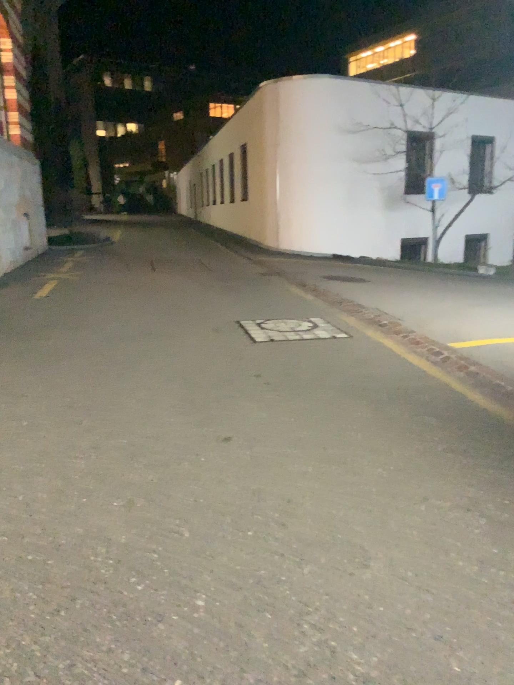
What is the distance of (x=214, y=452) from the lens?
3.32 meters

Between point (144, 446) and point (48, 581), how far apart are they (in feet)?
4.00

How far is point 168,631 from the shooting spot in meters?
1.95

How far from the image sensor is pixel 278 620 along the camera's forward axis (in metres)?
2.01

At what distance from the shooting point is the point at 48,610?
204 cm

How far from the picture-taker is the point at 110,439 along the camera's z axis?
3.47m

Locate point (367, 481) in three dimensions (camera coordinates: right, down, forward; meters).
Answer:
(0.59, 0.78, 2.99)

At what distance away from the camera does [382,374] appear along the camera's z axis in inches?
186

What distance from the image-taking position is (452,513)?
107 inches

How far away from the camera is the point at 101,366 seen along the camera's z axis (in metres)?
4.76

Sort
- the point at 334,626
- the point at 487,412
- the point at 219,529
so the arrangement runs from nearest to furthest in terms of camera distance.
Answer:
the point at 334,626 → the point at 219,529 → the point at 487,412

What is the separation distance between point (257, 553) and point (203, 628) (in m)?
0.47

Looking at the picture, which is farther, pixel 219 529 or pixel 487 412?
pixel 487 412

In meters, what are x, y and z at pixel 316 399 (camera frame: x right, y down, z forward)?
(0.44, 0.47, 4.18)

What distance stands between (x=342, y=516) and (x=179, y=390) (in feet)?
6.45

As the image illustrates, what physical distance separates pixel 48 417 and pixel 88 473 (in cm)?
91

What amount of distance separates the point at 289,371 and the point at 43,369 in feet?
6.69

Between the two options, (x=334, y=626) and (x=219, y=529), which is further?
(x=219, y=529)

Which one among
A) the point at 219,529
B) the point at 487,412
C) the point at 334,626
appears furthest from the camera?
the point at 487,412

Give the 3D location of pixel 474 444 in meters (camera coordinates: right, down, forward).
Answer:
(1.34, 0.67, 3.49)

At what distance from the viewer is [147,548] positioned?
240 cm

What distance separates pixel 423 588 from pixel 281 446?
135 centimetres
